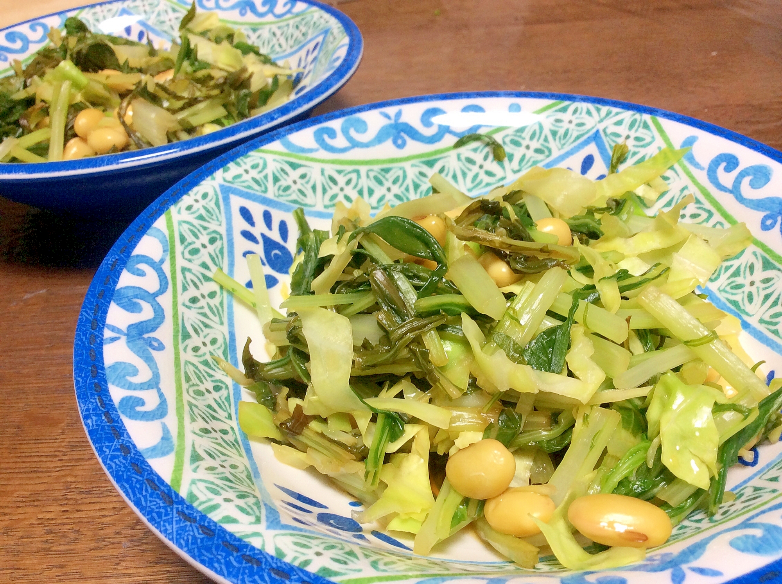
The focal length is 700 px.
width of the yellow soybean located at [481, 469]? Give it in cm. 1.1 cm
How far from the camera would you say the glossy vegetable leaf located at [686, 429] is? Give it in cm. 13.9 cm
